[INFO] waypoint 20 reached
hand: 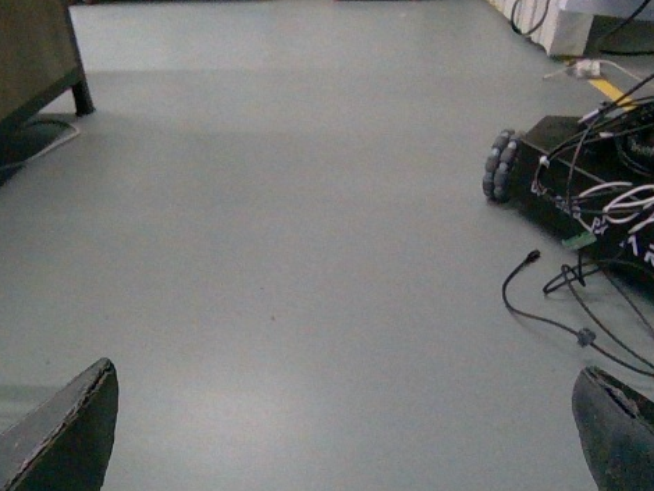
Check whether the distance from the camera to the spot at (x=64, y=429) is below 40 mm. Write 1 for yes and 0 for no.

0

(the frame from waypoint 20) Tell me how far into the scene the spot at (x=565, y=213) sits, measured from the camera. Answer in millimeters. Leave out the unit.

1035

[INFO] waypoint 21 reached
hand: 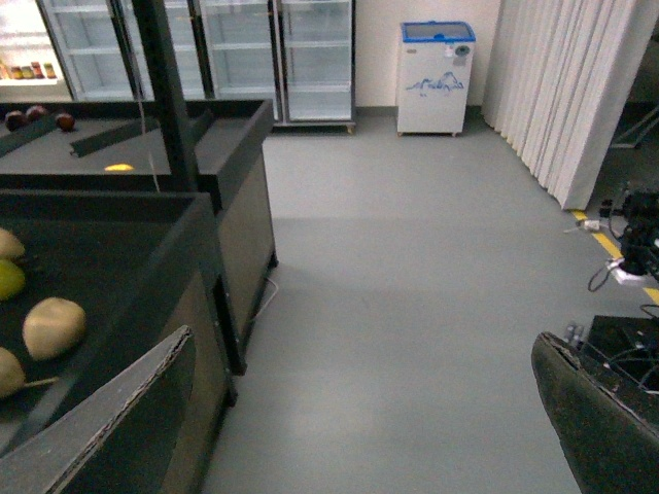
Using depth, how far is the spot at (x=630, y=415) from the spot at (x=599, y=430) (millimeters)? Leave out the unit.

9

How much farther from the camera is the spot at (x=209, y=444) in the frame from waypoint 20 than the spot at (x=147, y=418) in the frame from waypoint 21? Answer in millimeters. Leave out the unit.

614

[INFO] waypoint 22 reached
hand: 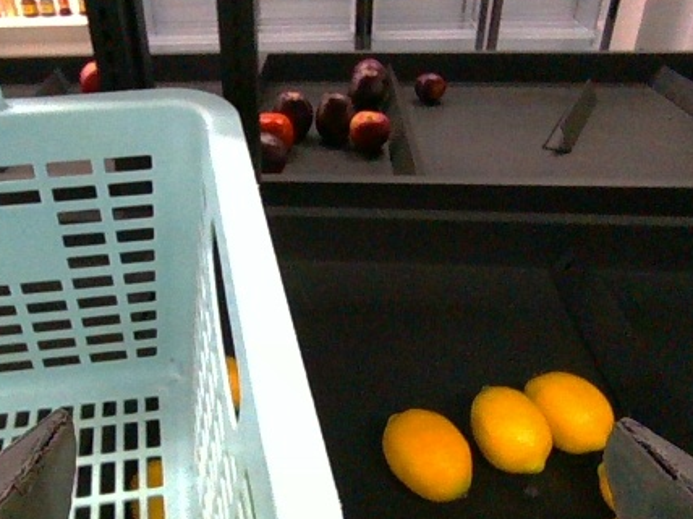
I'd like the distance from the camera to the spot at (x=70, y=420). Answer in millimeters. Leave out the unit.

97

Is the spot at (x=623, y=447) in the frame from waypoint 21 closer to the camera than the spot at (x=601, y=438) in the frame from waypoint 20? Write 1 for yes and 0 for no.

1

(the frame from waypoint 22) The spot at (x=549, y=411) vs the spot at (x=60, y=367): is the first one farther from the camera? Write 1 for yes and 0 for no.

1

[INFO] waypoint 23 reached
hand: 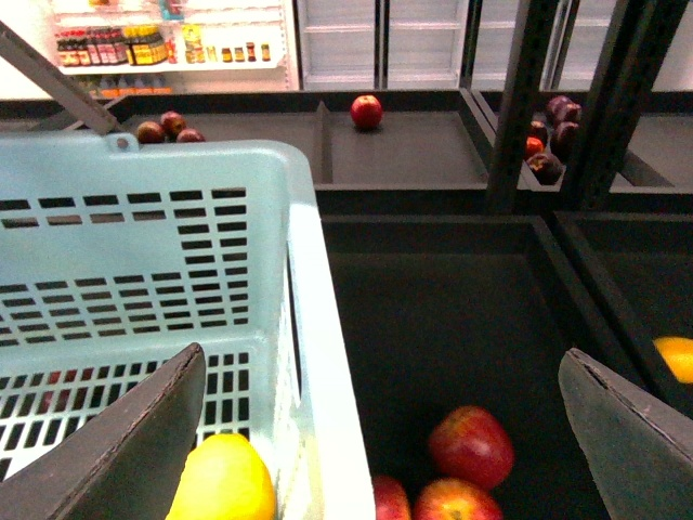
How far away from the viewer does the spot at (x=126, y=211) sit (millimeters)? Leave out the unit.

310

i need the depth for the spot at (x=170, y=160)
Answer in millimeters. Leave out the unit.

295

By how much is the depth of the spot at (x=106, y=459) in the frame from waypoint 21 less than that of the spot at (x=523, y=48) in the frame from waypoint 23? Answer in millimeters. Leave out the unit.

565

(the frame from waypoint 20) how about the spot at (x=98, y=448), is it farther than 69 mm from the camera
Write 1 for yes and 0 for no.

1

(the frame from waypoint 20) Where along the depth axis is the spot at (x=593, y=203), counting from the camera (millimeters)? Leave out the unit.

974

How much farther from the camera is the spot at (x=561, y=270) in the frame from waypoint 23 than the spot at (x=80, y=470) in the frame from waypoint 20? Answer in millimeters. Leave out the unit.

588

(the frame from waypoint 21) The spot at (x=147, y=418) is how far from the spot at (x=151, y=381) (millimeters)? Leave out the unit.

7

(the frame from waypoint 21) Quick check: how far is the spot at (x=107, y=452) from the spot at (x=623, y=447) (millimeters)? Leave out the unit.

89

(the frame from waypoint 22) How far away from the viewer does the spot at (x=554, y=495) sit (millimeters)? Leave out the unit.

568

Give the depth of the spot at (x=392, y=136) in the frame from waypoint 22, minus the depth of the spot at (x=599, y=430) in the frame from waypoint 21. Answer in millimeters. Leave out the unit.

1166

